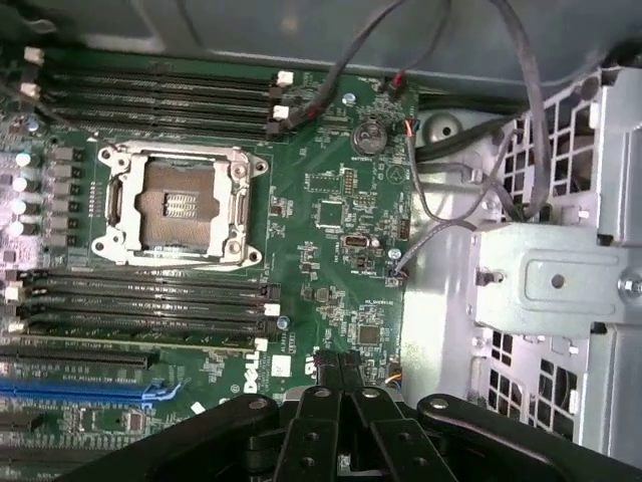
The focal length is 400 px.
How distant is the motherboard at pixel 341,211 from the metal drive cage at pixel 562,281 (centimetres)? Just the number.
12.6
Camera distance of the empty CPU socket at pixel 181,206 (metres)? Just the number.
0.242
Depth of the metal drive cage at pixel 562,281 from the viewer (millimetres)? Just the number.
173
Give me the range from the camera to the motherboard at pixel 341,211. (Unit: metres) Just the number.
0.249
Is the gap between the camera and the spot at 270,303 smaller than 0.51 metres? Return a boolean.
true
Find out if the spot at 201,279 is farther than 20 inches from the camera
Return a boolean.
false
